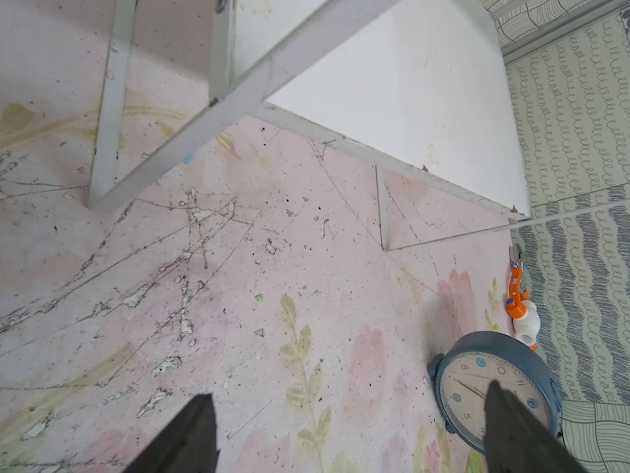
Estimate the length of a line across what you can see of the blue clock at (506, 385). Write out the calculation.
Actual size ≈ 12.9 cm
Endpoints: (437, 403), (552, 374)
Size in the image = √((552 − 437)² + (403 − 374)²) = 119 px
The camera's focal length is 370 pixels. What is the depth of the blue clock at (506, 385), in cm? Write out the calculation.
Distance from the camera = focal length × actual size ÷ size in the image = 370 × 12.9 ÷ 119 = 40.1 cm
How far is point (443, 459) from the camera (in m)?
0.42
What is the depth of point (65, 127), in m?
0.22
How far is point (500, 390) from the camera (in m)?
0.09
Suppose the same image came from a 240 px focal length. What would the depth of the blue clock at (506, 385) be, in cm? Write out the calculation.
Distance from the camera = focal length × actual size ÷ size in the image = 240 × 12.9 ÷ 119 = 26.0 cm
